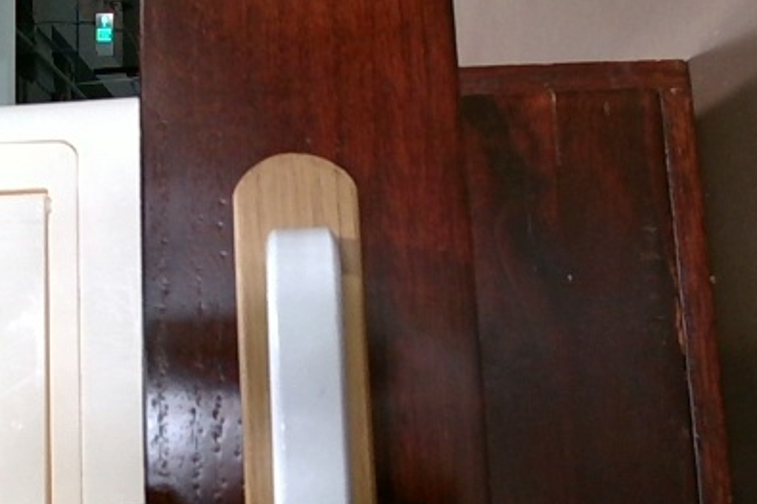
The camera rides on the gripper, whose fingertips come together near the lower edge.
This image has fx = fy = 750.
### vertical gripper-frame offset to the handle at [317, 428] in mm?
23 mm up

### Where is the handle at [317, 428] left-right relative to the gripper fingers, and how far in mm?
12 mm right

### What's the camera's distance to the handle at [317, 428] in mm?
144 mm

